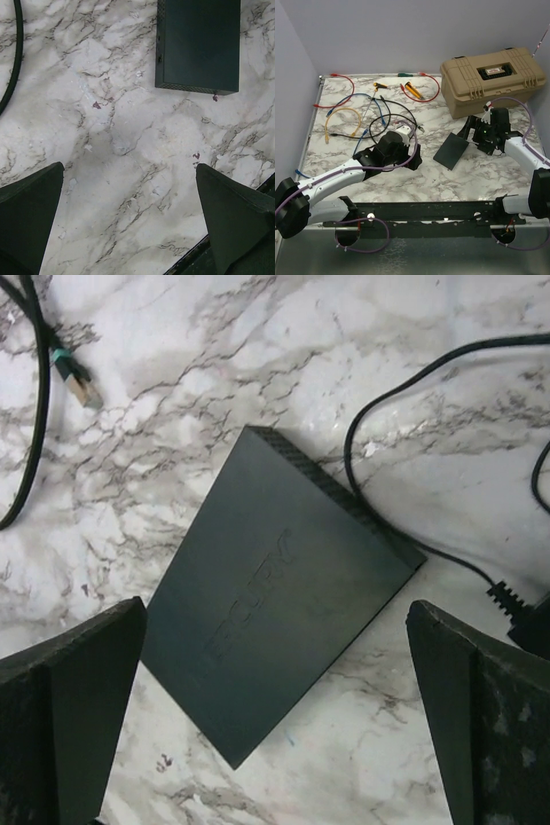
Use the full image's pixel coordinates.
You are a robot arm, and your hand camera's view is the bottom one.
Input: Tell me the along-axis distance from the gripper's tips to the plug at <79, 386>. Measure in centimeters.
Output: Approx. 17 cm
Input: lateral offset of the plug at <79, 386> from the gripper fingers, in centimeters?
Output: 12 cm left
